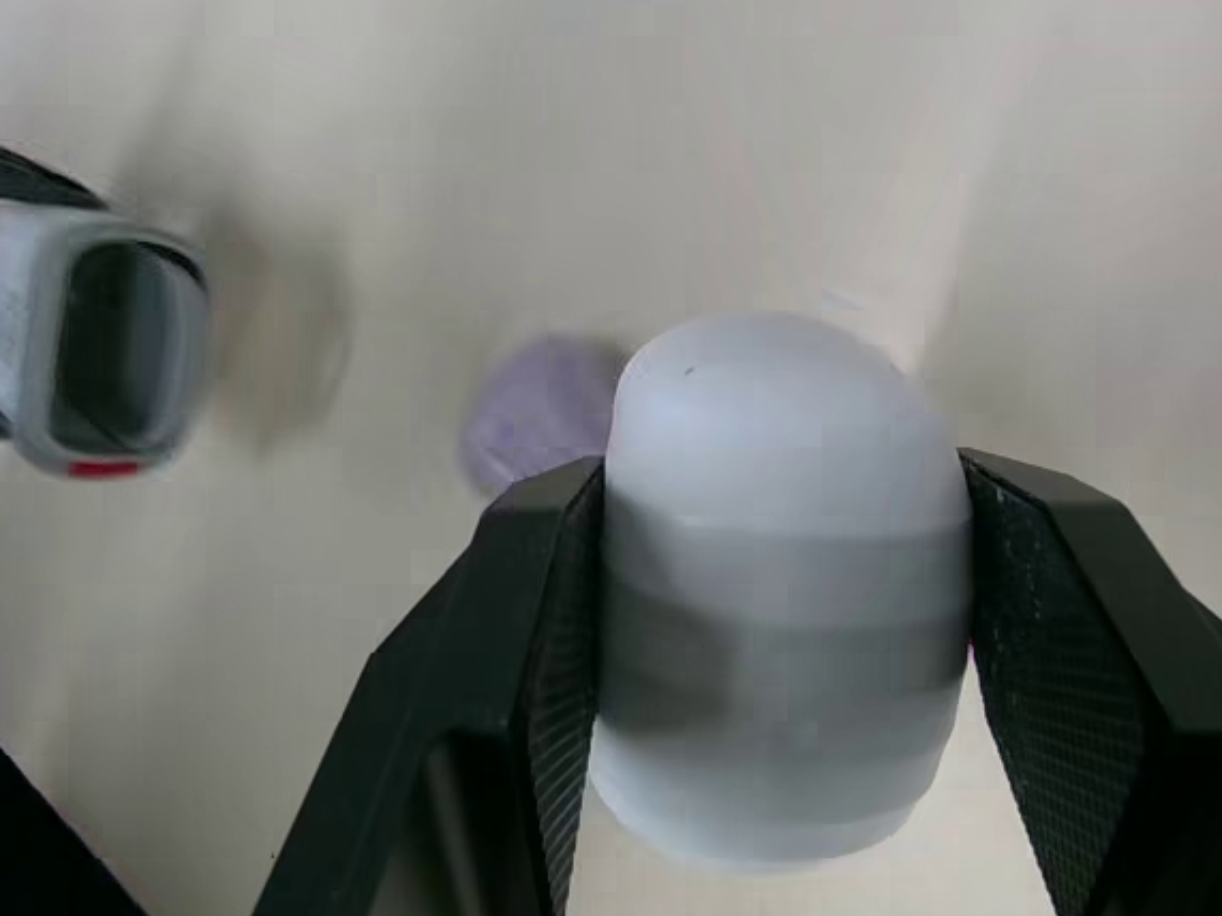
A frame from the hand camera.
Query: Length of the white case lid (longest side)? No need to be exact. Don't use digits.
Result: Fifty-six millimetres.
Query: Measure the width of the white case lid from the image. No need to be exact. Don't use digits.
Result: Thirty-eight millimetres.
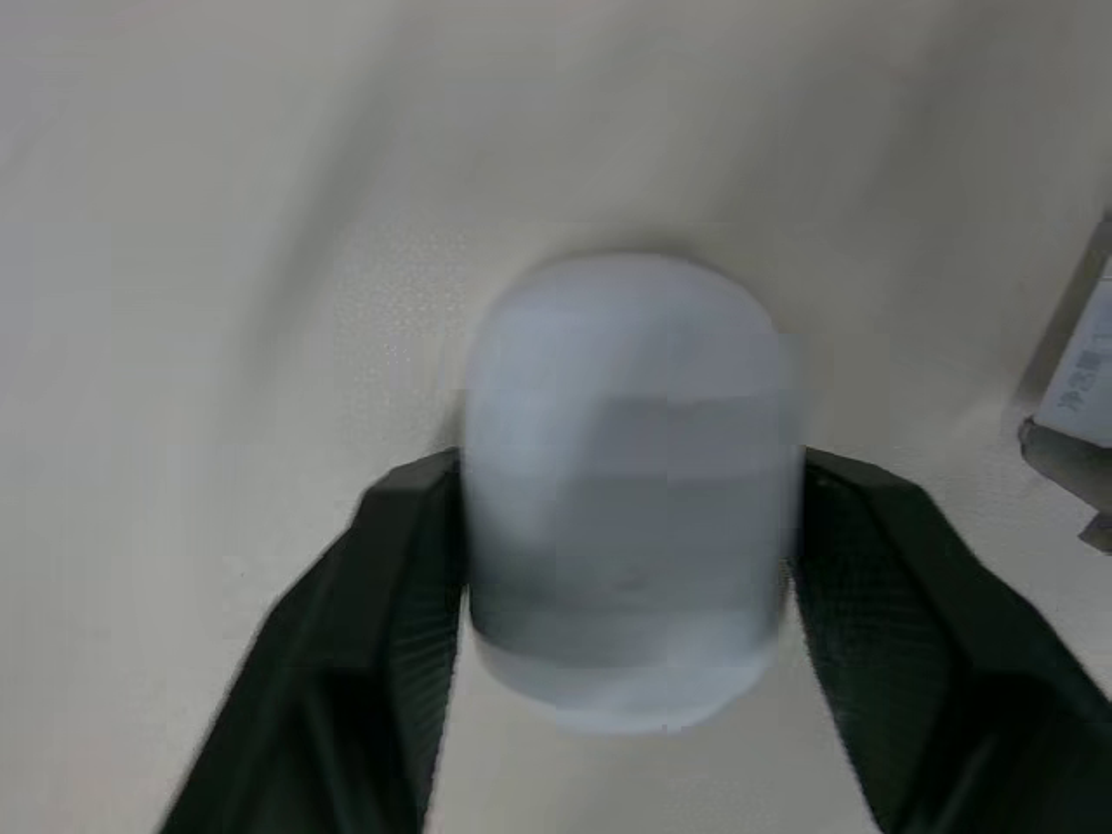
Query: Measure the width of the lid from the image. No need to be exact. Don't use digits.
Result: Forty-three millimetres.
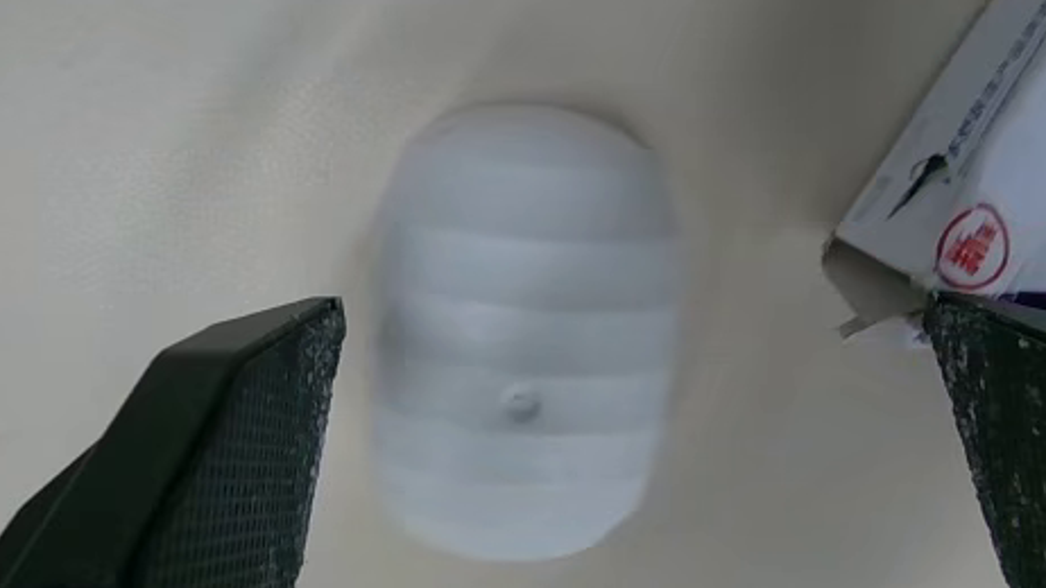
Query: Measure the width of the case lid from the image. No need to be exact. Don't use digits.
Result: Forty-three millimetres.
